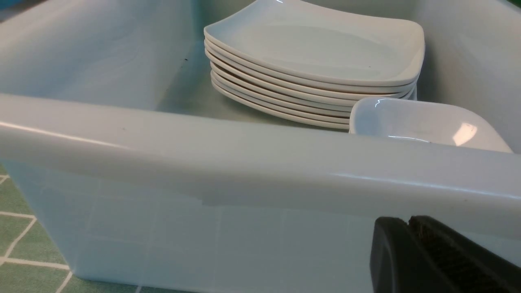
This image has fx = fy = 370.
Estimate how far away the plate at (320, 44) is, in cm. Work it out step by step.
Physical span: about 24.4 cm
Edges: (215, 22), (422, 61)
Span in pixels = sqrt((422 - 215)^2 + (61 - 22)^2) = 211 px
Depth = focal length * physical span / span in pixels = 370 * 24.4 / 211 = 42.8 cm
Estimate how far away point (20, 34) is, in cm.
21.3
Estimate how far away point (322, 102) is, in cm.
36.8
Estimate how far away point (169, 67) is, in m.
0.47
